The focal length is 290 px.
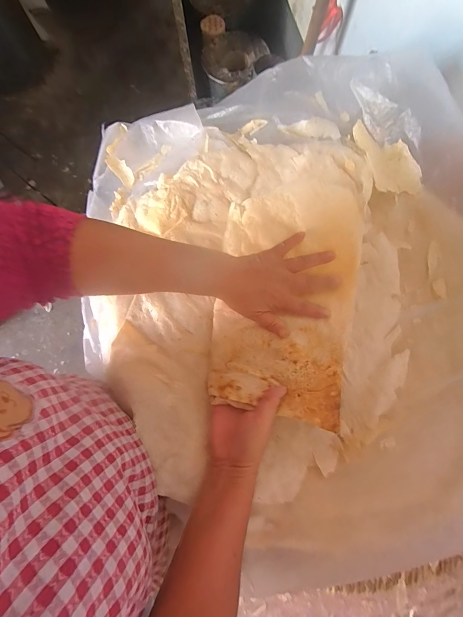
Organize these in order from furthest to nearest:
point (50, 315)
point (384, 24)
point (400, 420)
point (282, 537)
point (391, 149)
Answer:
point (50, 315), point (384, 24), point (391, 149), point (400, 420), point (282, 537)

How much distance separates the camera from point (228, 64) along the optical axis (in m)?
1.228

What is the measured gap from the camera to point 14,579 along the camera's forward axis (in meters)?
0.154

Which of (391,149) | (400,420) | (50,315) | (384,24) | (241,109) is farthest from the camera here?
(50,315)

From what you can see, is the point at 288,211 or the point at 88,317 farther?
the point at 88,317

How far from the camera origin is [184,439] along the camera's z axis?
0.370 meters

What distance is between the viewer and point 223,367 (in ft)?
1.310

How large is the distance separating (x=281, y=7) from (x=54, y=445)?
1.615 meters

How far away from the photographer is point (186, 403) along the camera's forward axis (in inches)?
15.33

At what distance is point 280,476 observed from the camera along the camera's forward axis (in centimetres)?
37.0

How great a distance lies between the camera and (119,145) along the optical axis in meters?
0.611

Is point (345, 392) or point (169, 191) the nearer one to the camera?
point (345, 392)

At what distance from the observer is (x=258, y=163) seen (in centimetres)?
48.5

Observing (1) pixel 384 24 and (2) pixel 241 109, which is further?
(1) pixel 384 24

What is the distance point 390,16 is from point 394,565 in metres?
0.984

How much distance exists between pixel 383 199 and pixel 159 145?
1.398ft

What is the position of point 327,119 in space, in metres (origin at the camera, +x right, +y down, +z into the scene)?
(0.160, -0.310, 0.494)

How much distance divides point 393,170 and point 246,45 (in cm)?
109.2

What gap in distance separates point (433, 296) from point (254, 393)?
12.32 inches

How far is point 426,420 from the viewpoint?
14.89 inches

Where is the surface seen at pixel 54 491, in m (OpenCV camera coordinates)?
(-0.126, 0.131, 0.206)

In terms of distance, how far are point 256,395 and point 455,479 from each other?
0.268m

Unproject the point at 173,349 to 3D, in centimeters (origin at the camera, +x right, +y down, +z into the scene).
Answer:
(-8.5, 6.3, 43.5)
